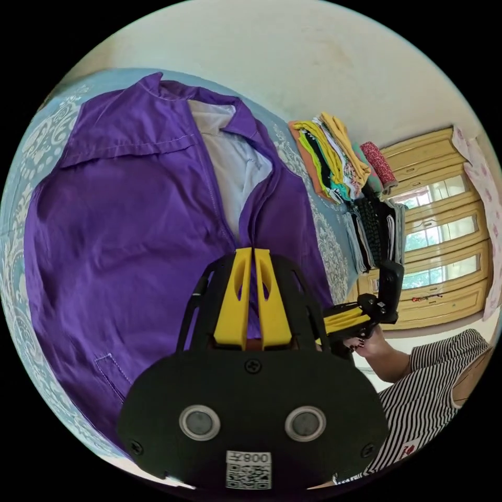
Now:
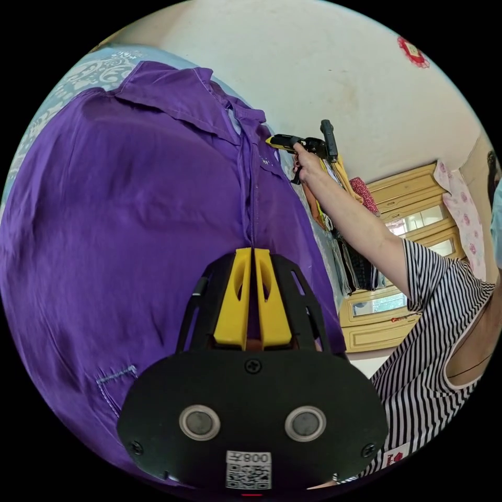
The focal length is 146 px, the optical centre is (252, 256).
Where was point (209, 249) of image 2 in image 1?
[148, 275]
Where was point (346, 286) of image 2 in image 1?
[361, 264]
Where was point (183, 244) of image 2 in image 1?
[127, 277]
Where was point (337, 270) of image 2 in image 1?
[350, 246]
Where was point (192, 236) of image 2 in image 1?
[133, 268]
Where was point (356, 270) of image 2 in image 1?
[371, 246]
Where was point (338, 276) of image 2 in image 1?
[352, 253]
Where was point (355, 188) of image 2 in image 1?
[368, 154]
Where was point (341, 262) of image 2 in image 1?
[355, 238]
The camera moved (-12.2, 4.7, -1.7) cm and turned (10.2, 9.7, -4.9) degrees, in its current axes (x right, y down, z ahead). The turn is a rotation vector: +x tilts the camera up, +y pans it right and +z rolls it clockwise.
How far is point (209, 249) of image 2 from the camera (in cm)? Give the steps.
Same point in image 1: (148, 275)
Lens distortion: too large to triangulate
Estimated depth ~ 15.1 cm
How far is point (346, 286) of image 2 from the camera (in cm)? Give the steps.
Same point in image 1: (361, 264)
Lens distortion: too large to triangulate
Estimated depth ~ 96.1 cm
